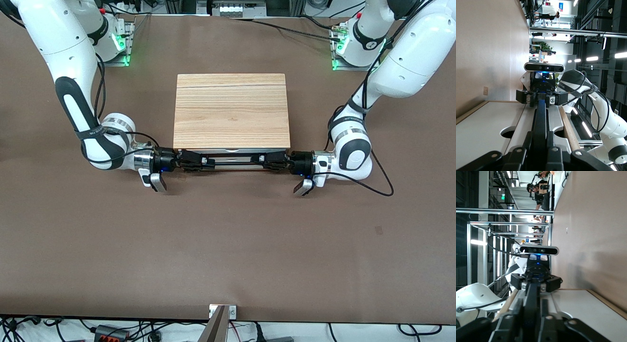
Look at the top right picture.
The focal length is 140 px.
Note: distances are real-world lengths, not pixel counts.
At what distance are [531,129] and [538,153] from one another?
101 mm

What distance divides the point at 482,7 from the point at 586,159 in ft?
1.292

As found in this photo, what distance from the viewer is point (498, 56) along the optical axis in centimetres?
48.6

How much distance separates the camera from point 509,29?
631mm

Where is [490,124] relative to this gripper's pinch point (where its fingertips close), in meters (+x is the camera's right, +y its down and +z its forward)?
(-0.089, 0.004, 0.082)

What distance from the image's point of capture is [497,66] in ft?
1.576

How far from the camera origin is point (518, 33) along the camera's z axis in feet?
2.733

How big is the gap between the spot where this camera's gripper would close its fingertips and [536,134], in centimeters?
2.8

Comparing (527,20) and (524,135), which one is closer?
(524,135)

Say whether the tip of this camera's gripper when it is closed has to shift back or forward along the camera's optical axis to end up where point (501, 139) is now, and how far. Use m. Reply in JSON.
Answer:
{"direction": "forward", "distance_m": 0.037}

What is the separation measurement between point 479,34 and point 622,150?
61.6 centimetres

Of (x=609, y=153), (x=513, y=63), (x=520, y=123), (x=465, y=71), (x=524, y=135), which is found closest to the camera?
(x=524, y=135)

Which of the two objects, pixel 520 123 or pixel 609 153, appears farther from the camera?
pixel 609 153

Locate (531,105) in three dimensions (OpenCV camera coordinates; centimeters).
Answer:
(-2.1, 4.3, 29.5)

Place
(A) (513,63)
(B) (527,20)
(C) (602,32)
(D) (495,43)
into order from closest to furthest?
1. (D) (495,43)
2. (A) (513,63)
3. (B) (527,20)
4. (C) (602,32)

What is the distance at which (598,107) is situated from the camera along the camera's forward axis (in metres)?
0.516

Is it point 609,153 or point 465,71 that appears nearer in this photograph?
point 465,71

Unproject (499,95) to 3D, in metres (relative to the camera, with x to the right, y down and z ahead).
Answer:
(-0.150, 0.035, 0.502)

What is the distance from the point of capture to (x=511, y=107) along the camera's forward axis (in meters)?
0.329

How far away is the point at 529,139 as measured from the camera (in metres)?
0.141

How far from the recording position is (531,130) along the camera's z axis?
0.723 ft

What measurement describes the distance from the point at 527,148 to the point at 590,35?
1359 mm

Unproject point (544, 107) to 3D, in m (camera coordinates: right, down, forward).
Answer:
(0.005, 0.032, 0.208)

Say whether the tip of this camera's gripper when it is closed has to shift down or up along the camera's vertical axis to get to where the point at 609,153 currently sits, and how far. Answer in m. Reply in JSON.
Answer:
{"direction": "down", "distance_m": 0.209}

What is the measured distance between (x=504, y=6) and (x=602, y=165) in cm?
59.6

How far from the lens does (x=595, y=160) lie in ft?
0.321

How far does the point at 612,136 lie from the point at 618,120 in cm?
7.1
